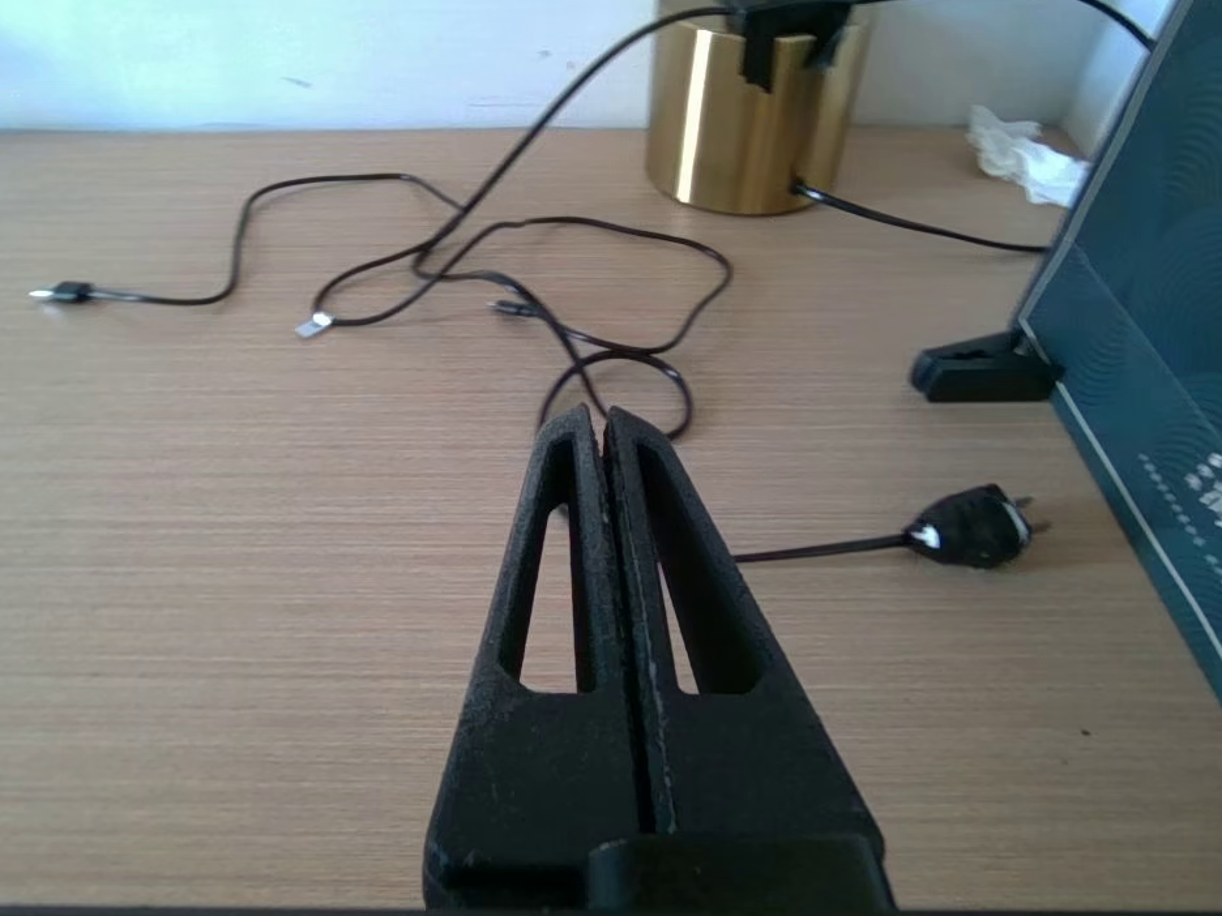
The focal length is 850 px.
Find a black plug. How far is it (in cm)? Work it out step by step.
Pixel: (974, 530)
Edges: (959, 493), (990, 568)
Size in the image = sqrt((990 - 959)**2 + (568 - 493)**2) = 81 px
True size ~ 3.3 cm
Depth = focal length * true size / size in the image = 850 * 3.3 / 81 = 34.6 cm
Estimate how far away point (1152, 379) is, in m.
0.345
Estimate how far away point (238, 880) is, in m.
0.263
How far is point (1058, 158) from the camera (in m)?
0.515
